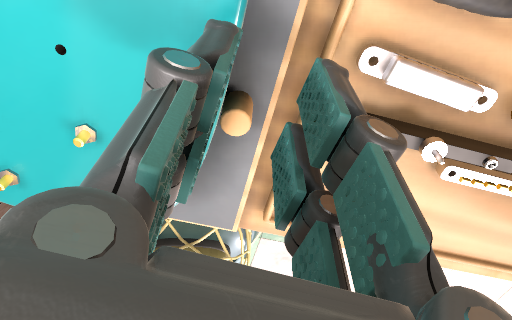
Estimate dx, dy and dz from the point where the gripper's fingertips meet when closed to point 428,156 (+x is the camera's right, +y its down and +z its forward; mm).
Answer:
(117, 12, 106)

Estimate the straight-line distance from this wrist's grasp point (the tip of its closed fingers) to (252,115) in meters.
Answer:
0.11

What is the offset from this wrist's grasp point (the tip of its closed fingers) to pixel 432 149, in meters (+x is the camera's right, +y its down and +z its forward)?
(0.118, 0.008, 0.102)

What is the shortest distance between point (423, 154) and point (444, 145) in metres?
0.01

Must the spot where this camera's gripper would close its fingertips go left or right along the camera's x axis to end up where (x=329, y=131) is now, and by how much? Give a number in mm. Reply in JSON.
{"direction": "right", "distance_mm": 21}

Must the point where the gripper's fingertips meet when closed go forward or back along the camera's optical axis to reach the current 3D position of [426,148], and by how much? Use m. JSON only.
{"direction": "forward", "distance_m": 0.102}

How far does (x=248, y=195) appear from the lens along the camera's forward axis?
0.998 feet

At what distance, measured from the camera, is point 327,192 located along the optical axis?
0.11 meters

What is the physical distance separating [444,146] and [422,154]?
14mm

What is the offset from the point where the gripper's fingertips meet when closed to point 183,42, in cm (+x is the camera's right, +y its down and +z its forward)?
(-3.6, -4.3, 4.0)

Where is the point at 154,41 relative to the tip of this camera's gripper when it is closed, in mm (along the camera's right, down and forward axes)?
(-50, -44, 40)

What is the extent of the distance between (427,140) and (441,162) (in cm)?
1.8

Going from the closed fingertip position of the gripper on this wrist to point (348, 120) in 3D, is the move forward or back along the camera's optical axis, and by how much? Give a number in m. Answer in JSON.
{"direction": "back", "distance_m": 0.032}

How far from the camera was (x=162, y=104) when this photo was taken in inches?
2.64

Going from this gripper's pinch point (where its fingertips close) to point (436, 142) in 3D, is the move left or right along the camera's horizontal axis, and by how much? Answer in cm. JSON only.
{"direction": "right", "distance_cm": 11.9}

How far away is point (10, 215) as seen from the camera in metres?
0.04

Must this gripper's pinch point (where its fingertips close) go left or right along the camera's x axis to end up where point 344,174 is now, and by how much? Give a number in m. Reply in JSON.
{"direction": "right", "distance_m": 0.024}

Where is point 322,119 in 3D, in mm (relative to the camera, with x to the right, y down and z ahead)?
(20, -12, 105)

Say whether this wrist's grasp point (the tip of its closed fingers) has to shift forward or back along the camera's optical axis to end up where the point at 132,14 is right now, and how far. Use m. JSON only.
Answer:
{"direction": "forward", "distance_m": 0.033}

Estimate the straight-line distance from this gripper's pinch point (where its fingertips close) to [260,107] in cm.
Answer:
10.9
